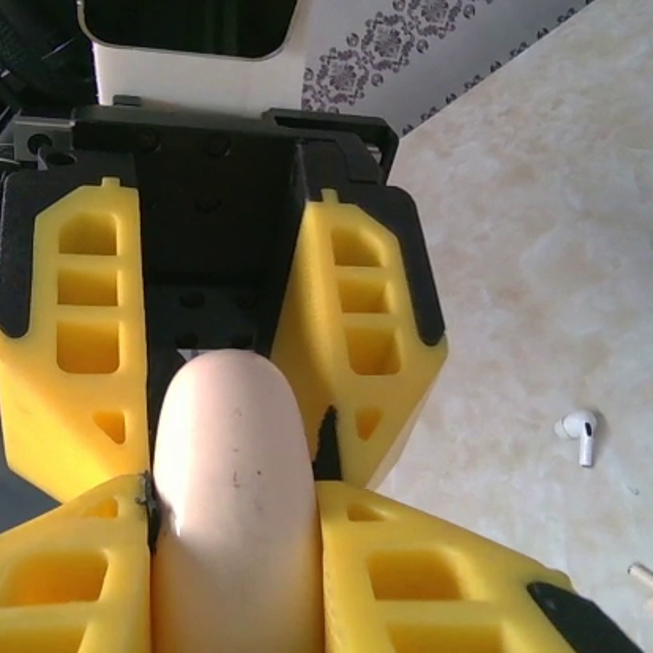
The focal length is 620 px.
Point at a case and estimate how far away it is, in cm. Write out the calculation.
Pixel: (229, 481)
Endpoints: (158, 501), (316, 501)
Size in pixels = 316 - 158 = 158 px
Actual size: about 2.0 cm
Depth = focal length * actual size / size in pixels = 620 * 2.0 / 158 = 7.8 cm
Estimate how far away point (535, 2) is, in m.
0.680
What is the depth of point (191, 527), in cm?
7.4
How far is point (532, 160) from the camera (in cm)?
53.3
